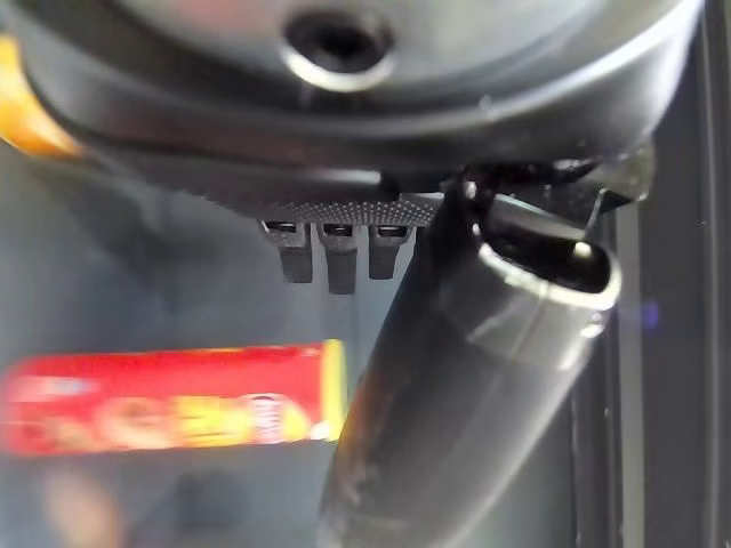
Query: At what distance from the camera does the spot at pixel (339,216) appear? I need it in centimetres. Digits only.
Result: 8.7
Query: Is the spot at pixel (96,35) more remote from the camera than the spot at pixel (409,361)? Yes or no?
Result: no
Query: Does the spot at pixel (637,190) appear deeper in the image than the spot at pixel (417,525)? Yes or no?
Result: no
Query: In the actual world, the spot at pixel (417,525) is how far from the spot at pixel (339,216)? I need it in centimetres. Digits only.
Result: 8.4
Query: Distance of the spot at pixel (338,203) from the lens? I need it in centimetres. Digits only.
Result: 7.9
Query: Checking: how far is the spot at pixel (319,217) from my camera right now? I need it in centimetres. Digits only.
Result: 8.7
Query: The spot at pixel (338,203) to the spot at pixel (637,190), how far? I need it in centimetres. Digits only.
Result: 5.9
